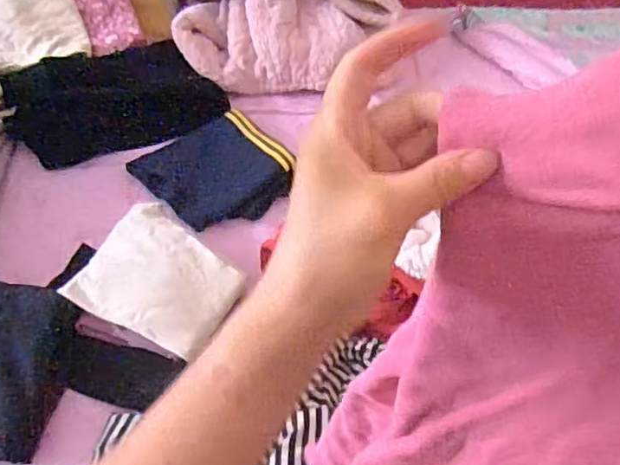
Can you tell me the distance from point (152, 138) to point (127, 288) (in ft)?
1.74

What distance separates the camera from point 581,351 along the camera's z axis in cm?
32.3

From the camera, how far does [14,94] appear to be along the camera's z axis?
4.097 ft

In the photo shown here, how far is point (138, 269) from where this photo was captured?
977 millimetres

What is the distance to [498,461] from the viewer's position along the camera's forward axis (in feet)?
1.33

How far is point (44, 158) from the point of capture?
124.6 cm

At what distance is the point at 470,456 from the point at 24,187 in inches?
42.07

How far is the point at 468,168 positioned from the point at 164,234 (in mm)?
824

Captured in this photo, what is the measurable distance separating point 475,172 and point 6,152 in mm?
1203

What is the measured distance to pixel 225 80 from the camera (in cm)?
133.1

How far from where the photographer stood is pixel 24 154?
1.24 meters

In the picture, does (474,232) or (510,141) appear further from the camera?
(474,232)

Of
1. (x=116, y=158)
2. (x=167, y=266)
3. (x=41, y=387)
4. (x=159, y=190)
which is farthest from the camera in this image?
(x=116, y=158)

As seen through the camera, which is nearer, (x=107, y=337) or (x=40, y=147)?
(x=107, y=337)

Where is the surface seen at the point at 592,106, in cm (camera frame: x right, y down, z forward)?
(10.6, -4.8, 22.2)

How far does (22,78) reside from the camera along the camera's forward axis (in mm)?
1255

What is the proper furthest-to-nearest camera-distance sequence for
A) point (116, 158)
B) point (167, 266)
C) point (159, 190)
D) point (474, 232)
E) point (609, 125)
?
point (116, 158) → point (159, 190) → point (167, 266) → point (474, 232) → point (609, 125)

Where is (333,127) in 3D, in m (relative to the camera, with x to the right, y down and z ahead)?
(0.010, -0.046, 0.256)

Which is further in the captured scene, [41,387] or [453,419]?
[41,387]

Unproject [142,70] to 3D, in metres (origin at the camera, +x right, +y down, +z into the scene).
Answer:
(-0.396, -0.382, 1.370)

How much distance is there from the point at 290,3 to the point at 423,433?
1.17 m

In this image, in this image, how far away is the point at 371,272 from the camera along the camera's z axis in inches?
9.72

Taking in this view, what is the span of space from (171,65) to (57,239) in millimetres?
522
